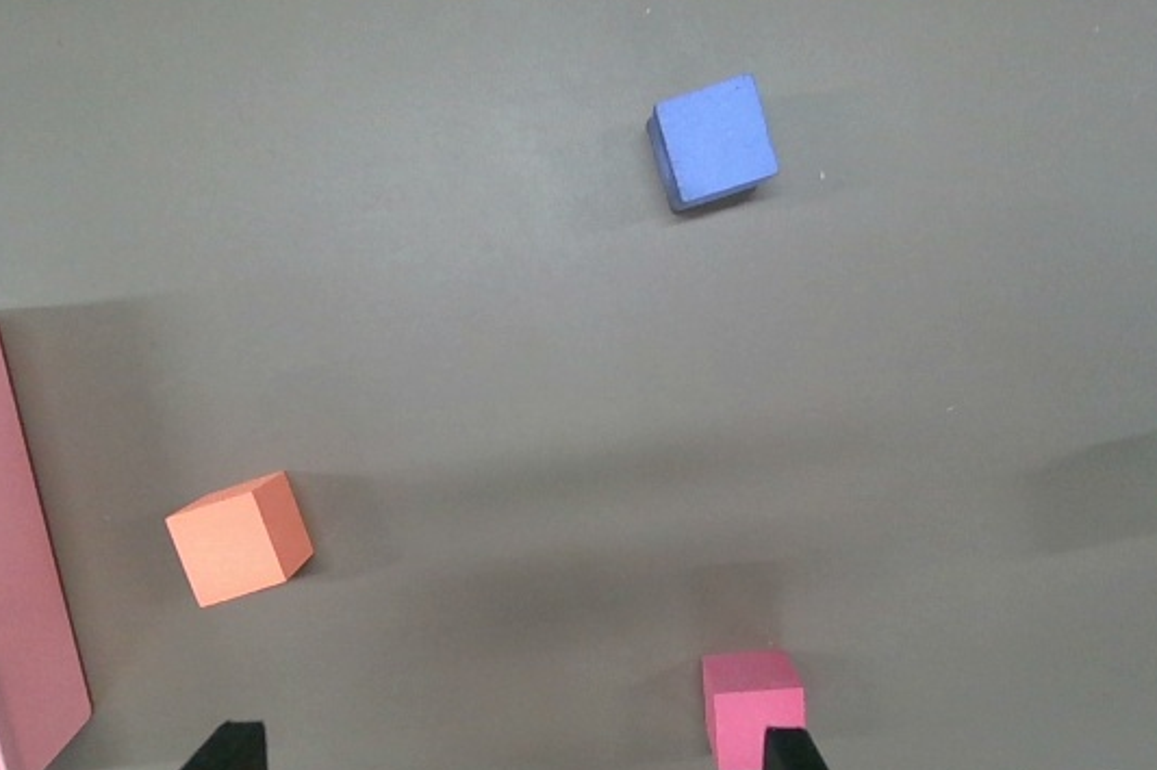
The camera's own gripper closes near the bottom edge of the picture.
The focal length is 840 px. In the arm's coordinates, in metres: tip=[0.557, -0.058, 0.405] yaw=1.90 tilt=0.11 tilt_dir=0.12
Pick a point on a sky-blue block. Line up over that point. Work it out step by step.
Sky-blue block: pixel (710, 142)
Spot straight below the gripper: (569, 403)
Error right in the picture ~ 0.086 m
Error up in the picture ~ 0.161 m
Picture right, in the arm's axes = (cos(yaw), sin(yaw)) = (cos(1.90), sin(1.90)) = (-0.323, 0.946)
Picture up, in the arm's axes = (-sin(yaw), cos(yaw)) = (-0.946, -0.323)
Move = error right * picture right + error up * picture up = 0.086 * (-0.323, 0.946) + 0.161 * (-0.946, -0.323) = (-0.180, 0.029) m
Target = tip + move = (0.557, -0.058) + (-0.180, 0.029) = (0.377, -0.029) m
Distance to move = sqrt((-0.180)**2 + 0.029**2) = 0.182 m
Lined up to begin with (within 0.02 m)? 0.182 >= 0.02, so no
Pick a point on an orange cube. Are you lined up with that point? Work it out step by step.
Orange cube: pixel (244, 543)
Spot straight below the gripper: (569, 403)
Error right in the picture ~ -0.204 m
Error up in the picture ~ -0.076 m
Picture right, in the arm's axes = (cos(yaw), sin(yaw)) = (cos(1.90), sin(1.90)) = (-0.323, 0.946)
Picture up, in the arm's axes = (-sin(yaw), cos(yaw)) = (-0.946, -0.323)
Move = error right * picture right + error up * picture up = -0.204 * (-0.323, 0.946) + (-0.076) * (-0.946, -0.323) = (0.138, -0.168) m
Target = tip + move = (0.557, -0.058) + (0.138, -0.168) = (0.695, -0.226) m
Distance to move = sqrt(0.138**2 + (-0.168)**2) = 0.217 m
Lined up (within 0.02 m)? 0.217 >= 0.02, so no
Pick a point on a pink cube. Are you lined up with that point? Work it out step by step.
Pink cube: pixel (754, 690)
Spot straight below the gripper: (569, 403)
Error right in the picture ~ 0.118 m
Error up in the picture ~ -0.179 m
Picture right, in the arm's axes = (cos(yaw), sin(yaw)) = (cos(1.90), sin(1.90)) = (-0.323, 0.946)
Picture up, in the arm's axes = (-sin(yaw), cos(yaw)) = (-0.946, -0.323)
Move = error right * picture right + error up * picture up = 0.118 * (-0.323, 0.946) + (-0.179) * (-0.946, -0.323) = (0.131, 0.169) m
Target = tip + move = (0.557, -0.058) + (0.131, 0.169) = (0.688, 0.111) m
Distance to move = sqrt(0.131**2 + 0.169**2) = 0.214 m
Lined up (within 0.02 m)? 0.214 >= 0.02, so no
